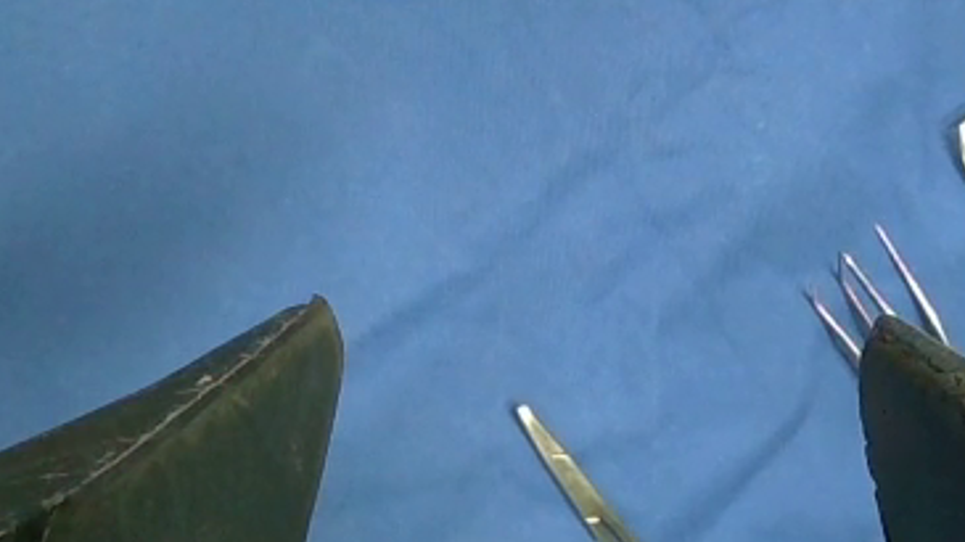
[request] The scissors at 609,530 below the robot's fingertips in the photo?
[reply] yes
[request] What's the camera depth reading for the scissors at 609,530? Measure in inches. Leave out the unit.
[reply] 12.5
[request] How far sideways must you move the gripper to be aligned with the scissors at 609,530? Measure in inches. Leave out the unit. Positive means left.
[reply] -0.1
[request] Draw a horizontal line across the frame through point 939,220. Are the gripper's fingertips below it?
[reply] yes
